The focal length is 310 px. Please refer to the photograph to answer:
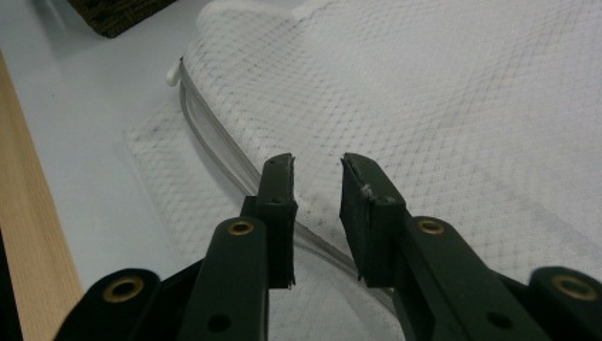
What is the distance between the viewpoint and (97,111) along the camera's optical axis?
23.2 cm

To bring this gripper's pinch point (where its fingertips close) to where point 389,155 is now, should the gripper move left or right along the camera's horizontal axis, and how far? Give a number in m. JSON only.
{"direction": "right", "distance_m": 0.041}

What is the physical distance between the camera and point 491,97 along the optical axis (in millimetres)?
181

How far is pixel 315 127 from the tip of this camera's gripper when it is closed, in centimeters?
7.8

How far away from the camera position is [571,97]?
0.173 m

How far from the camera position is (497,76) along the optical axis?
0.187 m

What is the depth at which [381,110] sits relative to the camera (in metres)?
0.189

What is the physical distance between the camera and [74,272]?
177mm

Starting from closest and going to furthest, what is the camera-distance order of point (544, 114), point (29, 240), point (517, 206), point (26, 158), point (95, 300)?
point (95, 300), point (517, 206), point (544, 114), point (29, 240), point (26, 158)

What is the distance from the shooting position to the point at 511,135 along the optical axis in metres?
0.168

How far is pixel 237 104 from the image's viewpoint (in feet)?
0.531

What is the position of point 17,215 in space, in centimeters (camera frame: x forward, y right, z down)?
(22.0, -20.3, 3.2)

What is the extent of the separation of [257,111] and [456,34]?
0.488ft

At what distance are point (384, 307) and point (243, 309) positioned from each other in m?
0.107

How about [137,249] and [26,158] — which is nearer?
[137,249]

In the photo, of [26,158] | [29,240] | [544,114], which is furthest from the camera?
[26,158]

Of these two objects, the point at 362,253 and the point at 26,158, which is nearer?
the point at 362,253

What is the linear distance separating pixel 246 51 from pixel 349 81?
69 millimetres

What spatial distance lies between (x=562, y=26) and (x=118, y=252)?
30.5cm

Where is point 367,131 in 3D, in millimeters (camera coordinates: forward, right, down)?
(183, 39, -23)

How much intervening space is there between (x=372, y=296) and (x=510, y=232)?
72 millimetres

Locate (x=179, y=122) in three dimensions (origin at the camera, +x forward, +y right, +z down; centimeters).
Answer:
(21.1, -8.3, -3.2)

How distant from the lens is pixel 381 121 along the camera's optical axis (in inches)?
7.29

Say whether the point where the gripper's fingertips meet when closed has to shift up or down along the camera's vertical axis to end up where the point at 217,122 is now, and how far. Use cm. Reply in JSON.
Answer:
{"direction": "up", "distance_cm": 3.1}

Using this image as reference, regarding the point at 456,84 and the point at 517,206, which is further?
the point at 456,84

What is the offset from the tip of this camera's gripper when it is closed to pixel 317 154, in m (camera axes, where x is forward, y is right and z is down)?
(0.061, 0.001, -0.015)

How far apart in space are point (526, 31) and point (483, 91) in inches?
2.31
